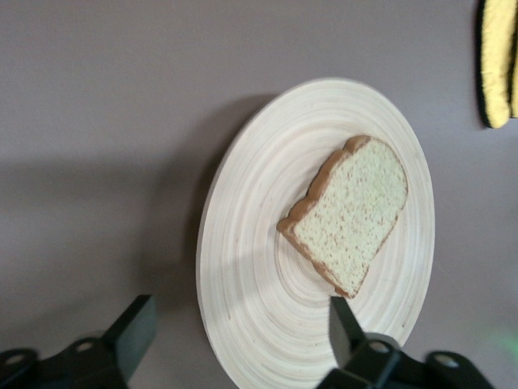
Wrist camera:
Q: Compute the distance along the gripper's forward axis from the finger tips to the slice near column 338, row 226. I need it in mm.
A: It's 135 millimeters.
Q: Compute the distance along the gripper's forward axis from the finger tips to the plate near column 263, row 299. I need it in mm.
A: It's 99 millimeters.
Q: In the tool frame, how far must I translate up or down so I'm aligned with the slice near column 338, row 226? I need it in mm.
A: The up/down offset of the slice near column 338, row 226 from the tool axis, in the gripper's own frame, is 24 millimeters up.
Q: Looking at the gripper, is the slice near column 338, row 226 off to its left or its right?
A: Easy: right.
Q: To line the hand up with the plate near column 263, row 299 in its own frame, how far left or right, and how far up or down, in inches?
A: The gripper should go 0.5 inches to the right and 1.3 inches down.
